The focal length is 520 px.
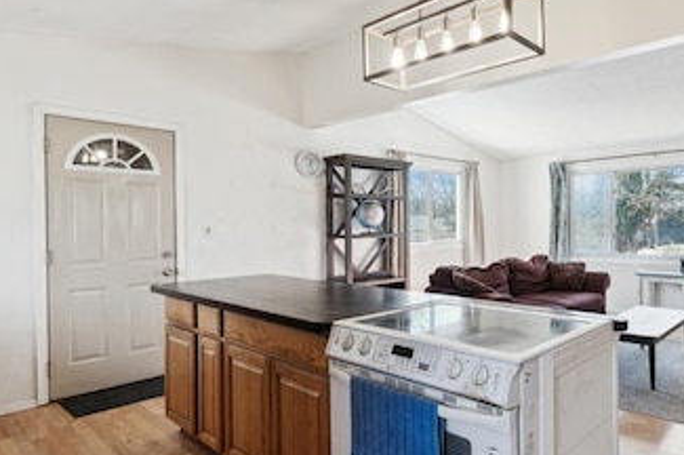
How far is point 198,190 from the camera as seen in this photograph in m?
4.71

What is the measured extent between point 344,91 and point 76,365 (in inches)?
112

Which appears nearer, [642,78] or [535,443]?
[535,443]

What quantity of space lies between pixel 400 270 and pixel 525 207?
2.65m

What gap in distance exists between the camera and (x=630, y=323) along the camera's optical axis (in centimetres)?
378

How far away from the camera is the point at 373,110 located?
4.28m

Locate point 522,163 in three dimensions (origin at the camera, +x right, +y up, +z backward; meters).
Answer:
(2.68, 0.94, -7.29)

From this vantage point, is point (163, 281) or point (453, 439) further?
point (163, 281)

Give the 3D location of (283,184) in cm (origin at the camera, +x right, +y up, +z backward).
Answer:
(-48, 40, -517)

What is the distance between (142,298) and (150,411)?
1020 mm

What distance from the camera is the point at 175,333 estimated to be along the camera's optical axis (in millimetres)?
3145

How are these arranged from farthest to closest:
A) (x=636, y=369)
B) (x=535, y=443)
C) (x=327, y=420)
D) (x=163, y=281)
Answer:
(x=163, y=281) → (x=636, y=369) → (x=327, y=420) → (x=535, y=443)

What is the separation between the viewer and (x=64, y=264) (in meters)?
4.24

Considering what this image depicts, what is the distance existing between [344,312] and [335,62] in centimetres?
307

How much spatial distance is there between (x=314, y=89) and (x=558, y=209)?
3.74 m

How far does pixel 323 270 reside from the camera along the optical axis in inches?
214

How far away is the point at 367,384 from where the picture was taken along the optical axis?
65.9 inches

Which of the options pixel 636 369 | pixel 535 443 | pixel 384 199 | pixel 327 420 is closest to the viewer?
pixel 535 443

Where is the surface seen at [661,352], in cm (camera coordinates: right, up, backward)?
(282, -112, -408)

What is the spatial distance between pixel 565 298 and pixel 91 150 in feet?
13.5

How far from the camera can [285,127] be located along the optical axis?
202 inches

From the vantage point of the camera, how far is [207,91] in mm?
4743

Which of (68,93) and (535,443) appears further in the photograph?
(68,93)
